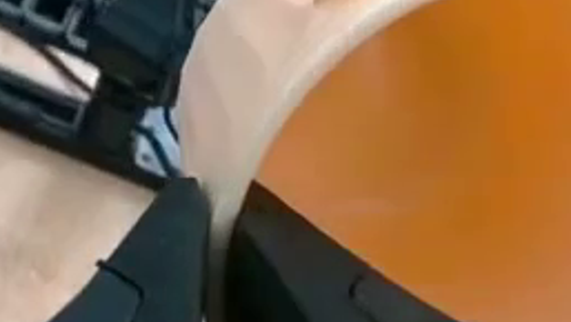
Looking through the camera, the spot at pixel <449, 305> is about 15.7 cm away.
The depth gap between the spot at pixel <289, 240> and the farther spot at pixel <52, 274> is 44.4 cm.
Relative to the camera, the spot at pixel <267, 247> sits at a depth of 8.2 cm.
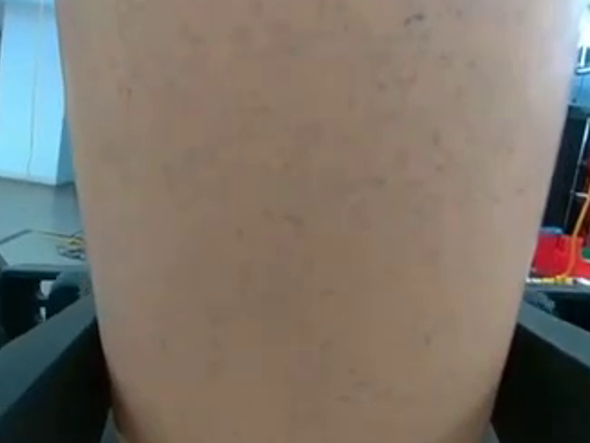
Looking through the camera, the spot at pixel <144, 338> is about 7.4 cm away.
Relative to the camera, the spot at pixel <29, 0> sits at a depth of 487.7 cm.
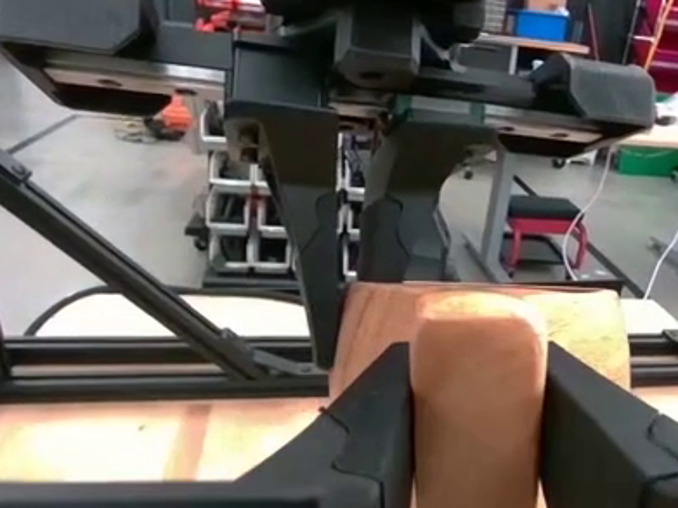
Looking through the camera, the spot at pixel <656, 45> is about 405.3 cm away.
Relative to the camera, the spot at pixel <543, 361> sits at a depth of 8.2 cm.
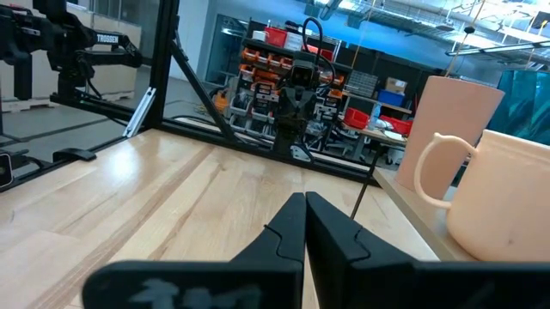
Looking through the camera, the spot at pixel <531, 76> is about 28.9 cm away.
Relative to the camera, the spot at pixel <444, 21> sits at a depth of 449.3 cm.
